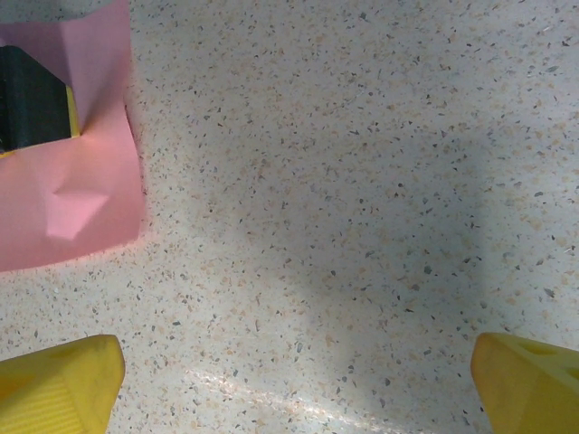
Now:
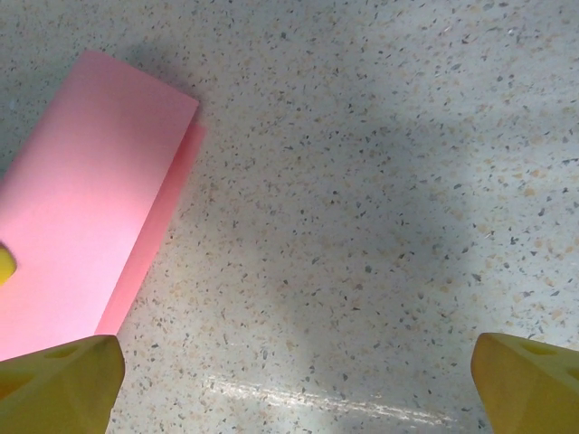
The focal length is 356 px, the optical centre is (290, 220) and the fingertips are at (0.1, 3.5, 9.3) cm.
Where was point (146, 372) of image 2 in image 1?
[162, 350]
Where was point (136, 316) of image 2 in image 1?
[159, 289]
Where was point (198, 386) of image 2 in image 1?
[219, 372]
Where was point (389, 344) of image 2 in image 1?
[442, 352]
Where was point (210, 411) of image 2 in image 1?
[229, 401]
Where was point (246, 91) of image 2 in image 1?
[314, 69]
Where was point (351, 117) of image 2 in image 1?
[428, 108]
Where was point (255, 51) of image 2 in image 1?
[329, 28]
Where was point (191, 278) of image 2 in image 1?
[227, 256]
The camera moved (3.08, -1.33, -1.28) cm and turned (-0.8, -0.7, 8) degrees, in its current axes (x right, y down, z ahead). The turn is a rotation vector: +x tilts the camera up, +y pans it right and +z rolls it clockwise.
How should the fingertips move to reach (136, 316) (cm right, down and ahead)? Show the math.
In image 1: (159, 289)
Lens distortion: small
With the camera's turn undone = (159, 289) rotated by (0.8, 0.7, -8) degrees = (175, 301)
Parallax in x = 175 - 136 = 39 px
Pixels from centre = 175 - 290 = -115 px
Depth = (focal length * move right - pixels from centre * move ahead) / parallax = (356 * 3.08 - (-115) * (-1.28)) / 39 = (1096.48 - 147.2) / 39 = 949.28 / 39 = 24.3 cm
Right of the camera = (x - centre x) * depth / focal length = (136 - 290) * 24.3 / 356 = -10.5 cm
Down from the camera = (y - centre y) * depth / focal length = (316 - 220) * 24.3 / 356 = 6.6 cm
Offset = (right, down, depth) - fingertips = (-10.5, 6.6, 24.3) - (0.1, 3.5, 9.3) = (-10.6, 3.1, 15.0) cm
Would closing now pinch that exact spot? no
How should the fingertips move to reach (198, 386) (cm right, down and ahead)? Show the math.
In image 1: (219, 372)
Lens distortion: small
With the camera's turn undone = (219, 372) rotated by (0.8, 0.7, -8) degrees = (245, 374)
Parallax in x = 245 - 198 = 47 px
Pixels from centre = 245 - 290 = -45 px
Depth = (focal length * move right - pixels from centre * move ahead) / parallax = (356 * 3.08 - (-45) * (-1.28)) / 47 = (1096.48 - 57.6) / 47 = 1038.88 / 47 = 22.1 cm
Right of the camera = (x - centre x) * depth / focal length = (198 - 290) * 22.1 / 356 = -5.7 cm
Down from the camera = (y - centre y) * depth / focal length = (386 - 220) * 22.1 / 356 = 10.3 cm
Offset = (right, down, depth) - fingertips = (-5.7, 10.3, 22.1) - (0.1, 3.5, 9.3) = (-5.8, 6.8, 12.8) cm
Would closing now pinch that exact spot? no
